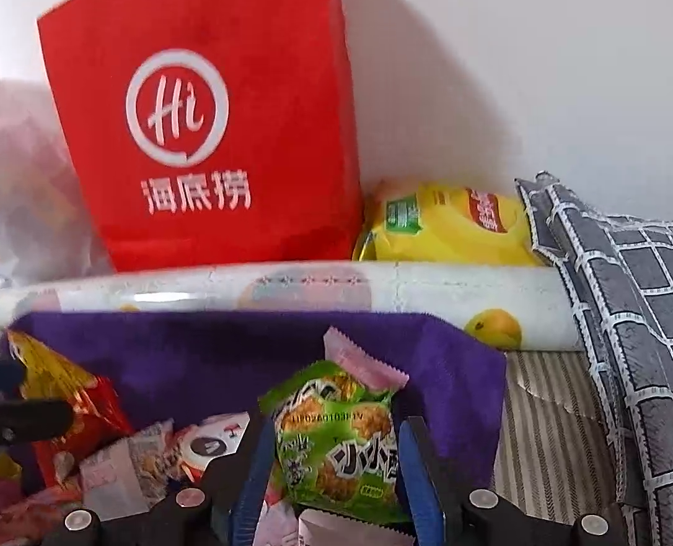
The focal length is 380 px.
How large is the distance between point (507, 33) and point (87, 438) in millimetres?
419

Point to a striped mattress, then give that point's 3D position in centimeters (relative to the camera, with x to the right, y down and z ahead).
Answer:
(546, 421), at (12.3, 8.2, 18.5)

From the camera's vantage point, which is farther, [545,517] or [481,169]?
[481,169]

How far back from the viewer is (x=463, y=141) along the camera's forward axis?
1.059 feet

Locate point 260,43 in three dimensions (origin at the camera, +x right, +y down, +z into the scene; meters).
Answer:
(-0.043, -0.137, 0.192)

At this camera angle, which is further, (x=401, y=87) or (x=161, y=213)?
(x=401, y=87)

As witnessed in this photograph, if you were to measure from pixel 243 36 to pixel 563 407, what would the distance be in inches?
11.55

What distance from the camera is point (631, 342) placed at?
0.482 feet

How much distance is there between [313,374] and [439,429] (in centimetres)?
6.2

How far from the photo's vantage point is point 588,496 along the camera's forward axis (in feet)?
0.466

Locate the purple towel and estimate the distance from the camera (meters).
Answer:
(217,352), 0.228 meters

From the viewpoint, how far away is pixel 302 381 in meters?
0.155

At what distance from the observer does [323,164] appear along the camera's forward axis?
23.6 cm

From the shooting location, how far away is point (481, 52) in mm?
272

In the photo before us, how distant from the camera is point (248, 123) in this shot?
0.740 feet

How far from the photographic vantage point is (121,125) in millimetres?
235

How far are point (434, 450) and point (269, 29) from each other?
0.221 metres

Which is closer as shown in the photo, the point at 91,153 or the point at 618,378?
the point at 618,378

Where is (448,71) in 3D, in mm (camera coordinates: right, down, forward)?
(94, -177, 288)

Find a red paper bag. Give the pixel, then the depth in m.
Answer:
(200, 112), 0.225 m

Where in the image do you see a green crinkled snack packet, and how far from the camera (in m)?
[338, 441], 0.128 m
